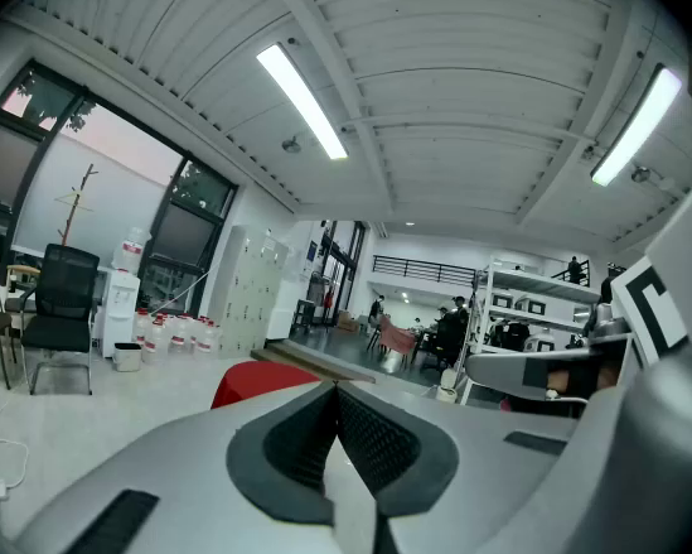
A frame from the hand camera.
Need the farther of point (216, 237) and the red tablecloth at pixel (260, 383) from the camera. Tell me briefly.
I'd go with point (216, 237).
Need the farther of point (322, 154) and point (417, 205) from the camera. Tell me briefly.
I'd go with point (417, 205).
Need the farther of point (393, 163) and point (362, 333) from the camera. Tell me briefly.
I'd go with point (362, 333).
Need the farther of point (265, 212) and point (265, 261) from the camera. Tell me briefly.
I'd go with point (265, 212).
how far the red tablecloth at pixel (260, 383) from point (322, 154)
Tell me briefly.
Looks like 2.54 m.
